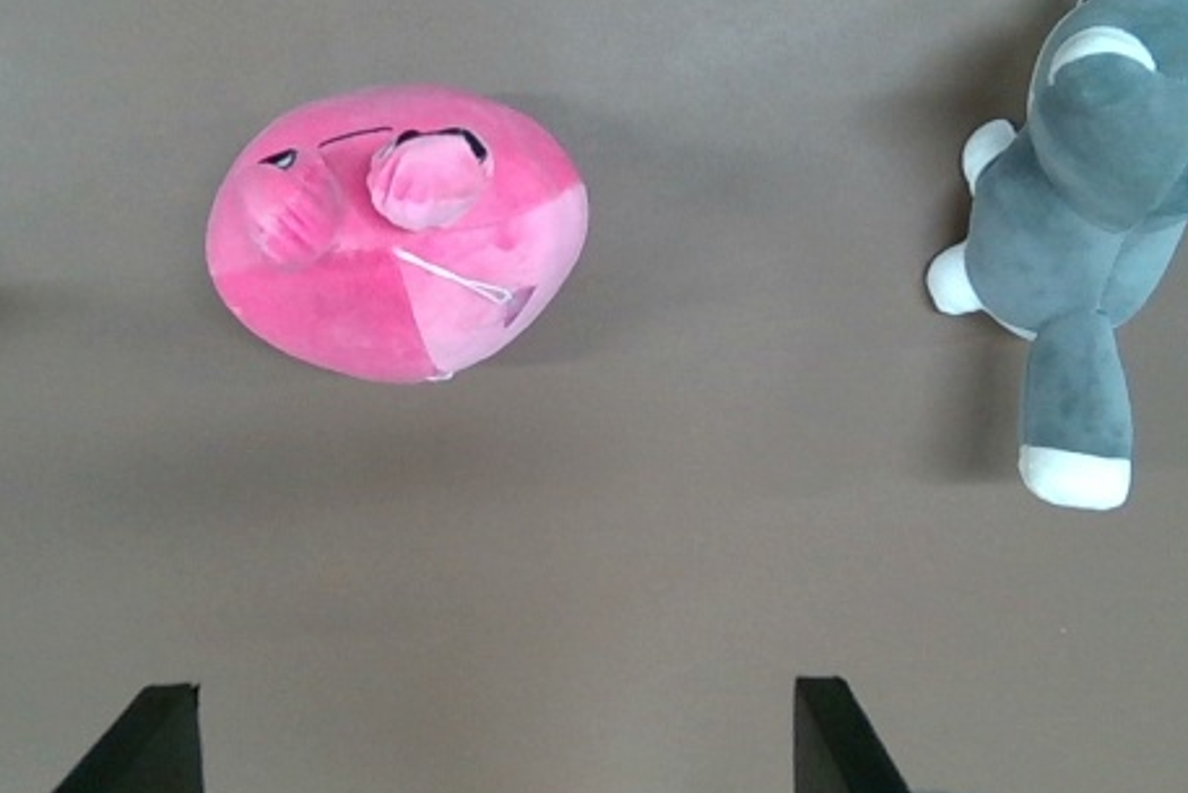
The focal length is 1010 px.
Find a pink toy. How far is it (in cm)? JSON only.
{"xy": [393, 230], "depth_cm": 43.5}
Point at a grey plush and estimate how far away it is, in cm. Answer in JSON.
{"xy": [1178, 81], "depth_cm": 42.5}
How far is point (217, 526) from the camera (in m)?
0.625
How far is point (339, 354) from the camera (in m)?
0.495
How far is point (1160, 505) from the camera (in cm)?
62.0
